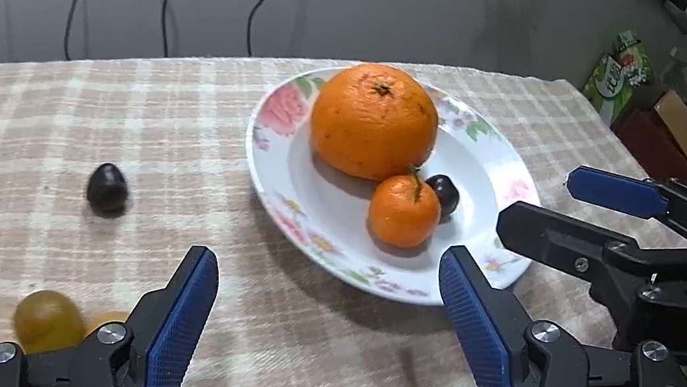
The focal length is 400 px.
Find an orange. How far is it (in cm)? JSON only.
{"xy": [374, 121], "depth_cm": 20.3}
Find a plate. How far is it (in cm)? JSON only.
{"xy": [487, 157], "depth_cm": 25.8}
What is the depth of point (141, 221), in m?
0.187
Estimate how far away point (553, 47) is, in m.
0.677
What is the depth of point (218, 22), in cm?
47.4
